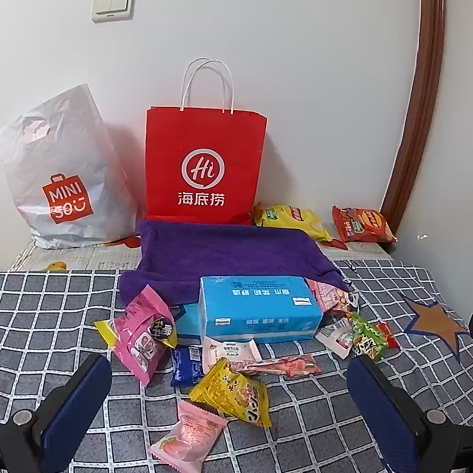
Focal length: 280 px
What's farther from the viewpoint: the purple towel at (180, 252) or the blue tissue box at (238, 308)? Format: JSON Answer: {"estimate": "purple towel"}
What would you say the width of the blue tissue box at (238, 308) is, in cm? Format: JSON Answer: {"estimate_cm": 9.2}
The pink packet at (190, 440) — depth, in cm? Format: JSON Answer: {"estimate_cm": 23.5}
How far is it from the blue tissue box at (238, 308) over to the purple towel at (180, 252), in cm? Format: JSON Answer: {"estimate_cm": 22.8}
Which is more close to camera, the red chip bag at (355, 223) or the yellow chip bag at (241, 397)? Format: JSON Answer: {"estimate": "yellow chip bag"}
